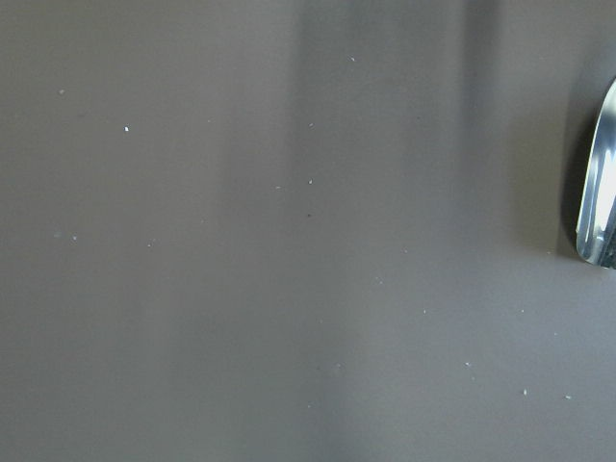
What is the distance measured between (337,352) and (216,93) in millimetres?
212

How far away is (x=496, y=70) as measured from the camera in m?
0.32

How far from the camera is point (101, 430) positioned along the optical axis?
329mm

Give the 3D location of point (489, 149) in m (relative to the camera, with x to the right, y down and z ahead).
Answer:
(0.129, -0.057, 0.319)

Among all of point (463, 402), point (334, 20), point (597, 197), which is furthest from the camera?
point (334, 20)

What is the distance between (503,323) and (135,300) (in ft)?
0.88

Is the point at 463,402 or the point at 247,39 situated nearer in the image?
the point at 463,402

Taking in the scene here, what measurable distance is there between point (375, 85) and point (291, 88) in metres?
0.06

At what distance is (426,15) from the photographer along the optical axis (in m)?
0.33

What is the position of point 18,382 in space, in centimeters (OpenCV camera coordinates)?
(-22.0, 11.6, 33.5)

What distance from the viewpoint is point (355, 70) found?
0.33m

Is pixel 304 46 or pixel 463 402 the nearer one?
pixel 463 402

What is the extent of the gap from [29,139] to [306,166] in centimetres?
21.7

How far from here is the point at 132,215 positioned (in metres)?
0.34

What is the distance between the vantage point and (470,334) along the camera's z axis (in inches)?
12.37

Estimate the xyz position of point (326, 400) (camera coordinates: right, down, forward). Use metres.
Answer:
(0.013, 0.123, 0.319)

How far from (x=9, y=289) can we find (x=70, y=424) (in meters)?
0.11

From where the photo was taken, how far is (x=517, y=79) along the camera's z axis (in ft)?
1.05

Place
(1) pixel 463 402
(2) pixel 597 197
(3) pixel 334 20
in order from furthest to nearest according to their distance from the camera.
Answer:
(3) pixel 334 20 > (1) pixel 463 402 > (2) pixel 597 197

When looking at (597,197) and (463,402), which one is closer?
(597,197)

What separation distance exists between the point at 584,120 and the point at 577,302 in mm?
129

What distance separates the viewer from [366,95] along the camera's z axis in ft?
1.07

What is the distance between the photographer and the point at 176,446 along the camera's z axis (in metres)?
0.32
